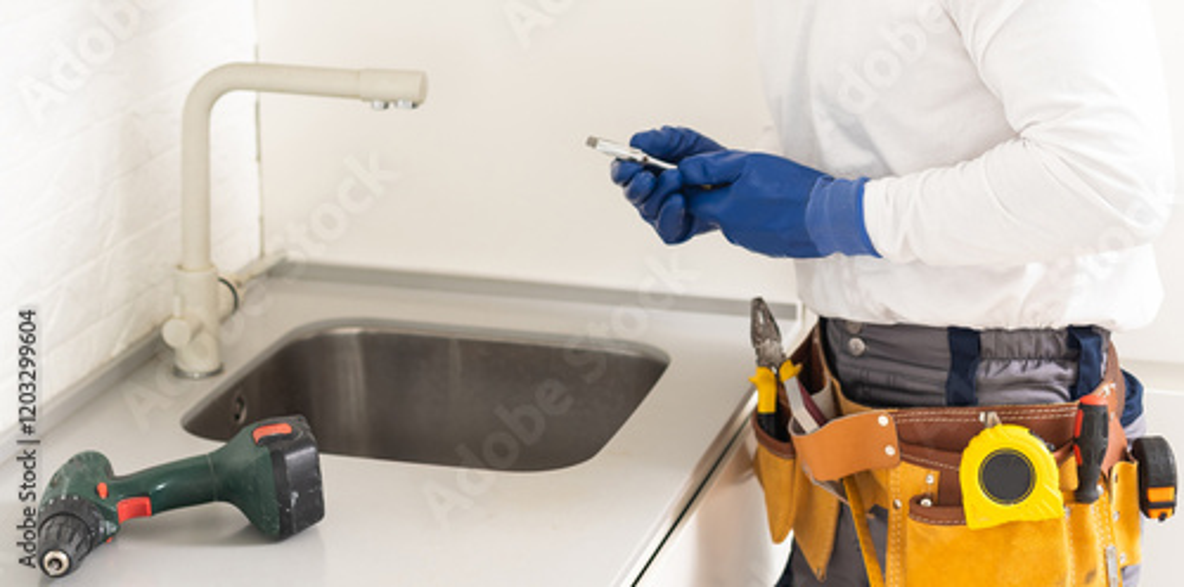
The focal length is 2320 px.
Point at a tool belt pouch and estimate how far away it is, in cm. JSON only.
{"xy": [794, 484], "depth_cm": 203.0}
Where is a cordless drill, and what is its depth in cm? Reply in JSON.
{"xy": [192, 481], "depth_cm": 182.3}
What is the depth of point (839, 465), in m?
1.924
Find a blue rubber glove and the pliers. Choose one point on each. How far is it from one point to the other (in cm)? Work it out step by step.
Blue rubber glove: pixel (773, 204), depth ≈ 191.4 cm
Pliers: pixel (768, 368), depth ≈ 204.8 cm
Offset in the image plane ≈ 13.9 cm
Depth offset = 204.8 − 191.4 = 13.4 cm
Total distance = √(offset in the image plane² + depth offset²) = √(13.9² + 13.4²) = 19.3 cm
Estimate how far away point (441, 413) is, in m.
2.367
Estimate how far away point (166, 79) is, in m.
2.212
